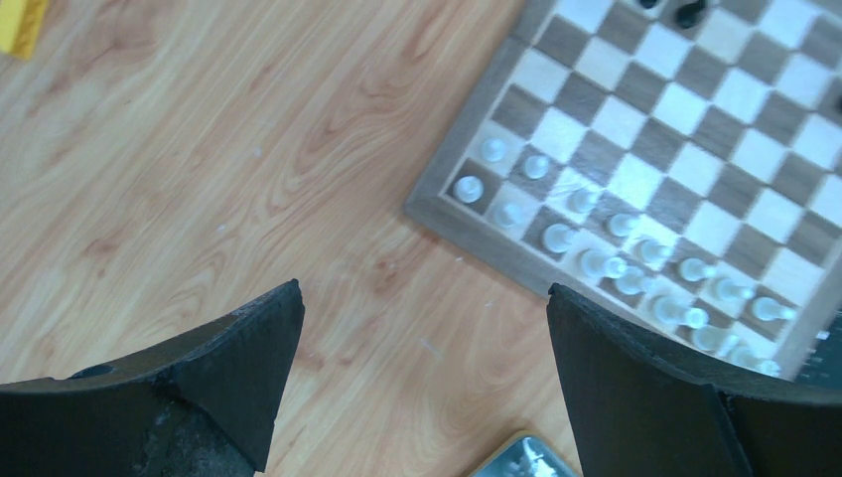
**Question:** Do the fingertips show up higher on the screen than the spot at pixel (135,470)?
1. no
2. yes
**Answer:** 2.

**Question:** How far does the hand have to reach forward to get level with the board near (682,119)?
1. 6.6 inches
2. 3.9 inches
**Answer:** 1.

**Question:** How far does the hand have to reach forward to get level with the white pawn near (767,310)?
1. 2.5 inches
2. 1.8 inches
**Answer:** 1.

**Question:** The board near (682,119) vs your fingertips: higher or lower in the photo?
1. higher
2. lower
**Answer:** 1.

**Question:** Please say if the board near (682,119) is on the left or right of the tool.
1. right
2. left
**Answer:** 1.

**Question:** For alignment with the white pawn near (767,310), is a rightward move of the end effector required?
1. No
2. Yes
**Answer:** 2.

